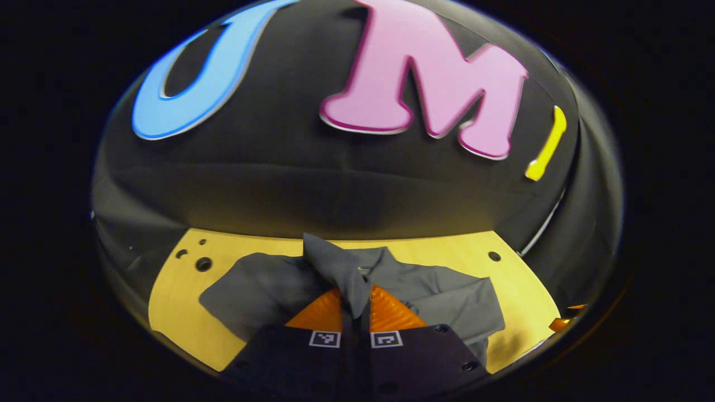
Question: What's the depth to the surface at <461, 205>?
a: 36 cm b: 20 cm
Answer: a

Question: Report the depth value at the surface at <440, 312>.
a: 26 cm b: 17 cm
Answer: a

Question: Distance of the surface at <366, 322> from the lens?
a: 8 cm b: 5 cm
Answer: a

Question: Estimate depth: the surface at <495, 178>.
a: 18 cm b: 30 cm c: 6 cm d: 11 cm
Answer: b

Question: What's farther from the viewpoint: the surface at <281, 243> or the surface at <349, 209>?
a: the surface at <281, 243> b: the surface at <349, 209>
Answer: a

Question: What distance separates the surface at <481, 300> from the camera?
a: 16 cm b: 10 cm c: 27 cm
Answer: c

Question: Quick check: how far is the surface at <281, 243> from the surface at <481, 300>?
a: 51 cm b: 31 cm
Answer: a

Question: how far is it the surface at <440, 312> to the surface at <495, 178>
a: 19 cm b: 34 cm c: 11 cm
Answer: b

